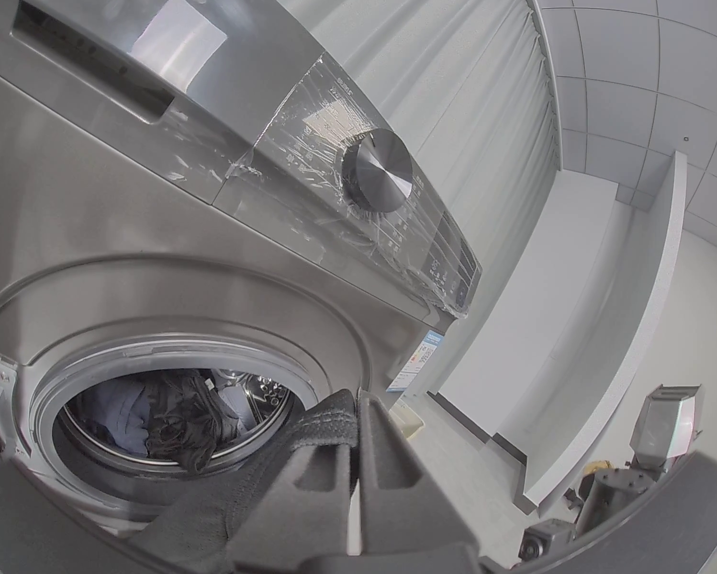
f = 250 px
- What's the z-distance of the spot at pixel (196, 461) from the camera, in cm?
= 30.5
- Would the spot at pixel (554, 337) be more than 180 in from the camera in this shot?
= No.
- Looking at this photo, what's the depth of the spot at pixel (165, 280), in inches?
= 5.1
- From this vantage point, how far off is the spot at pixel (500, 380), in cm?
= 205.5
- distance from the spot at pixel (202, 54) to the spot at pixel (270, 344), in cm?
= 20.3
